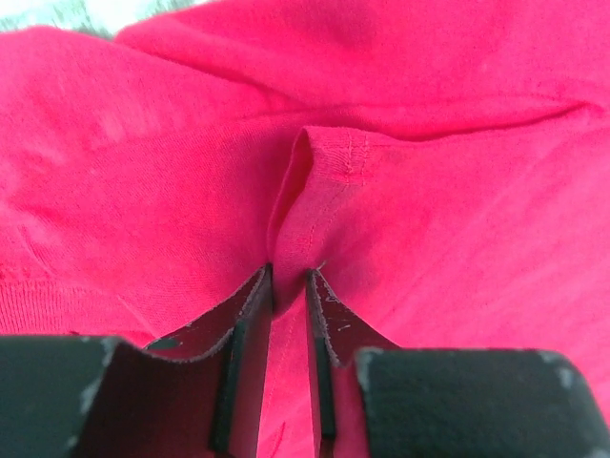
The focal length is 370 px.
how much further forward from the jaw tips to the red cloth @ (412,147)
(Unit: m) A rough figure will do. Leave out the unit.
0.03

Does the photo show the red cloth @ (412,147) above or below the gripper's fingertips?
above

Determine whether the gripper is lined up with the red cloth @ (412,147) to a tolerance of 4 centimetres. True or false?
false

